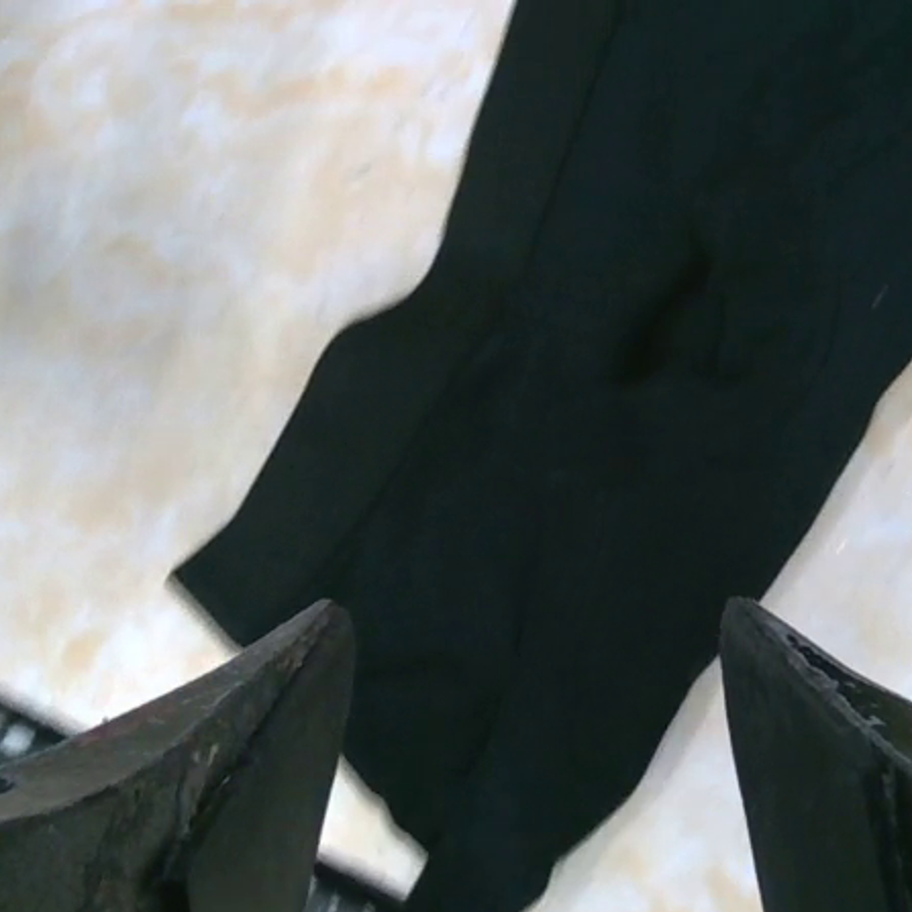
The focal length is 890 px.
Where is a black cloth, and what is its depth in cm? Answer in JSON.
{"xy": [574, 433], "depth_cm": 28.2}
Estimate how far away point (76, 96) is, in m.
0.34
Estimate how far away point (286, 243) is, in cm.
31.6
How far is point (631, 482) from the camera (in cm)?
27.6
